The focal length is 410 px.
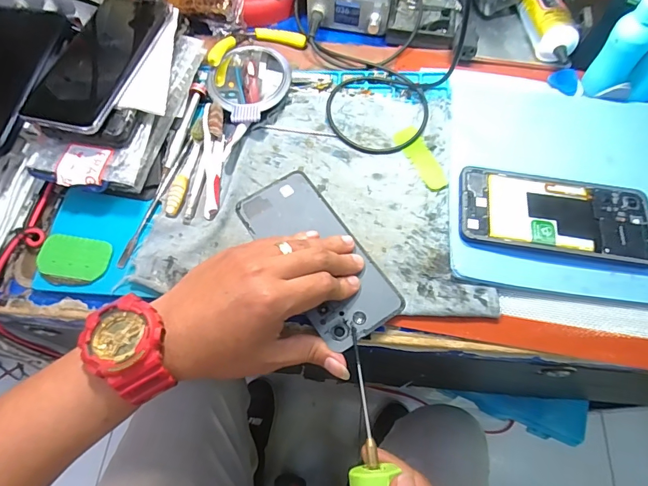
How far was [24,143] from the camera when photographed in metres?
0.368

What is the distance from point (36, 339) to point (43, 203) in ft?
0.412

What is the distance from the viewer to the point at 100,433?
263mm

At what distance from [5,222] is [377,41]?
404mm

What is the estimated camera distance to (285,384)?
106.7 cm

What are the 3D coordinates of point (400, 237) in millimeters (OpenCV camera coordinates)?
(64, -5, 342)

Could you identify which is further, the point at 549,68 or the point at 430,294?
the point at 549,68

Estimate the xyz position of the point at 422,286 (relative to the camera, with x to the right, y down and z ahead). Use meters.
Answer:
(0.078, 0.035, 0.325)

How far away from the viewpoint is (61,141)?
0.344 metres

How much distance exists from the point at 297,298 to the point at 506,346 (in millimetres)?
172

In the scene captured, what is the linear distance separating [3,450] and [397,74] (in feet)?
1.407

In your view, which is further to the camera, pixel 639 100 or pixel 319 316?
pixel 639 100

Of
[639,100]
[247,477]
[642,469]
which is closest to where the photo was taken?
[639,100]

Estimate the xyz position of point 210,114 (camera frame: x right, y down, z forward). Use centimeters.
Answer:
(-10.7, -12.1, 38.3)

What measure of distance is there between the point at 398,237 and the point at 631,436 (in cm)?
103.7

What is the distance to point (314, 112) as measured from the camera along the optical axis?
1.314 feet

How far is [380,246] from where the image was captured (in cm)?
34.2

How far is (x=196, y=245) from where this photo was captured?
336mm

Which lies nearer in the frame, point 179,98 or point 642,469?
point 179,98

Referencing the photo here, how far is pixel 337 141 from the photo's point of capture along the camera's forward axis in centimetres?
38.9

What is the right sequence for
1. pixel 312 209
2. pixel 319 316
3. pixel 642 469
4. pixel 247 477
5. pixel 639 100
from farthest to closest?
pixel 642 469 → pixel 247 477 → pixel 639 100 → pixel 312 209 → pixel 319 316

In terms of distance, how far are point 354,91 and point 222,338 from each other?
274 mm

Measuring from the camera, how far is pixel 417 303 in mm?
319
